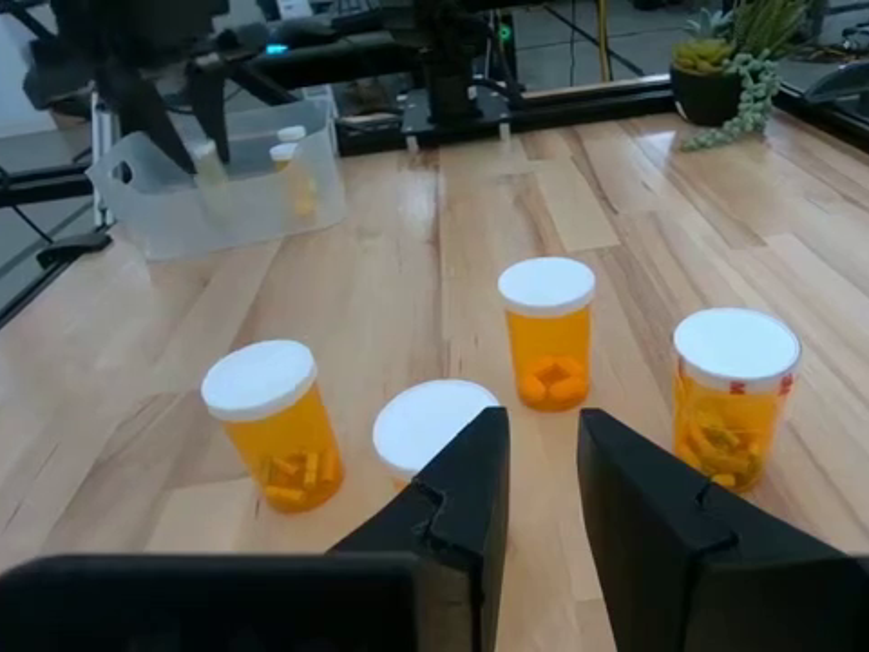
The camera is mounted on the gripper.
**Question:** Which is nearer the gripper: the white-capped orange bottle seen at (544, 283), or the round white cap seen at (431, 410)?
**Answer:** Comparing distances from the fingertips to the white-capped orange bottle seen at (544, 283) and to the round white cap seen at (431, 410), the shorter one belongs to the round white cap.

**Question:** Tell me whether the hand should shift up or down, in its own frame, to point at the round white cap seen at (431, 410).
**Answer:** For pointing at the round white cap seen at (431, 410), the required vertical shift in gripper coordinates is down.

